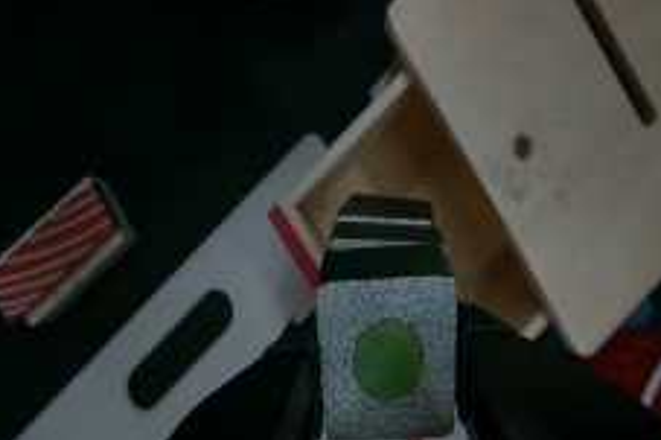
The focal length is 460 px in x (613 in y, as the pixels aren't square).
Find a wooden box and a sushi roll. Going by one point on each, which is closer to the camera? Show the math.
Wooden box: pixel (557, 103), depth ≈ 21.5 cm
Sushi roll: pixel (382, 330), depth ≈ 11.5 cm
Depths: 11.5 < 21.5
Closer to the camera: sushi roll
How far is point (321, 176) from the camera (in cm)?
22.6
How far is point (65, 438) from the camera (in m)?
0.307
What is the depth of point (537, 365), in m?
0.096
